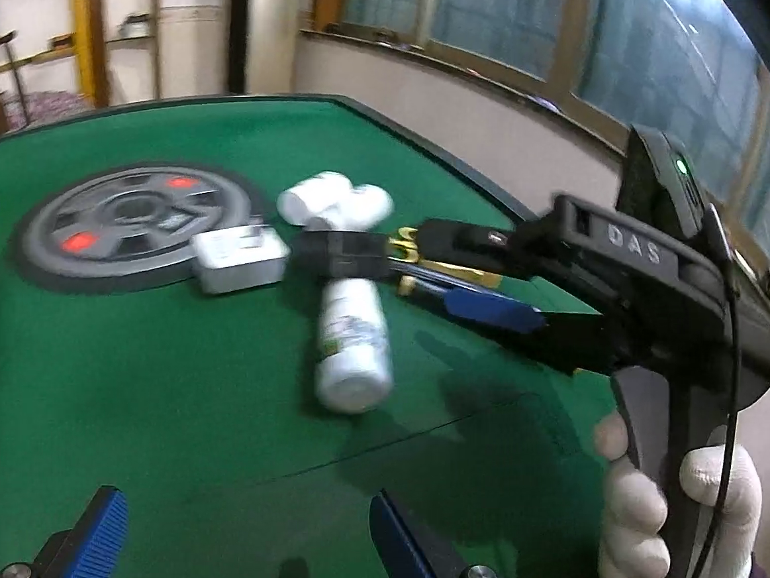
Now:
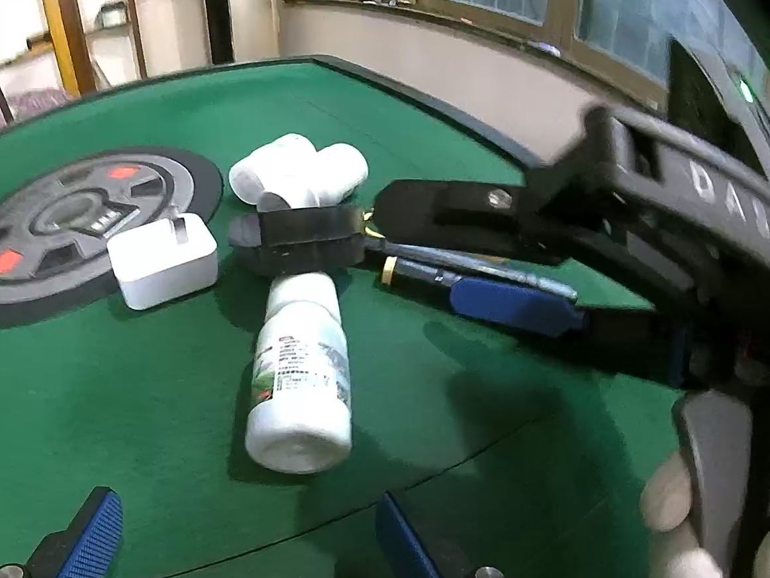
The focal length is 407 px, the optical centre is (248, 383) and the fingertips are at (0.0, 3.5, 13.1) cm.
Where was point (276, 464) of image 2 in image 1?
[337, 401]
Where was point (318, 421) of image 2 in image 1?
[374, 369]
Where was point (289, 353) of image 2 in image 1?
[352, 325]
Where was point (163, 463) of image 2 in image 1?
[240, 407]
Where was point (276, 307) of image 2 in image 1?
[335, 299]
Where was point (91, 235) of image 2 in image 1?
[162, 231]
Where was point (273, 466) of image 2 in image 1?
[334, 403]
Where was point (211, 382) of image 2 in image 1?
[279, 351]
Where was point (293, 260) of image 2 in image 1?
[349, 267]
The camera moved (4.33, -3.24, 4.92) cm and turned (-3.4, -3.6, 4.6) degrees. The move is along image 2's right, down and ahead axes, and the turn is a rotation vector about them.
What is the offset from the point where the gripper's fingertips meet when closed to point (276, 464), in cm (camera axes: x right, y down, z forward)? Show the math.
Same point in image 1: (337, 401)
Lens distortion: small
Without the rotation = (337, 401) rotated by (3.4, 3.6, -4.6) degrees = (364, 369)
Disparity in y = 369 - 464 = -95 px
Pixels from centre = 369 - 383 = -14 px
Depth = (focal length * move down - pixels from centre * move ahead) / disparity = (407 * (-3.24) - (-14) * 4.92) / (-95) = (-1318.68 - (-68.88)) / (-95) = -1249.8 / (-95) = 13.2 cm
Right of the camera = (x - centre x) * depth / focal length = (276 - 248) * 13.2 / 407 = 0.9 cm
Down from the camera = (y - centre y) * depth / focal length = (464 - 383) * 13.2 / 407 = 2.6 cm
From the fingertips = (right, down, depth) - fingertips = (0.9, 2.6, 13.2) - (0.0, 3.5, 13.1) = (0.9, -0.9, 0.1) cm
If I closed now, would that point be between the fingertips? yes
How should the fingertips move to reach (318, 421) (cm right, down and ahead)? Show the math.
Same point in image 1: (374, 369)
Lens distortion: small
Without the rotation = (374, 369) rotated by (3.4, 3.6, -4.6) degrees = (401, 333)
Disparity in y = 333 - 421 = -88 px
Pixels from centre = 333 - 383 = -50 px
Depth = (focal length * move down - pixels from centre * move ahead) / disparity = (407 * (-3.24) - (-50) * 4.92) / (-88) = (-1318.68 - (-246)) / (-88) = -1072.68 / (-88) = 12.2 cm
Right of the camera = (x - centre x) * depth / focal length = (318 - 248) * 12.2 / 407 = 2.1 cm
Down from the camera = (y - centre y) * depth / focal length = (421 - 383) * 12.2 / 407 = 1.1 cm
From the fingertips = (right, down, depth) - fingertips = (2.1, 1.1, 12.2) - (0.0, 3.5, 13.1) = (2.1, -2.4, -0.9) cm
If I closed now, would that point be between the fingertips? no
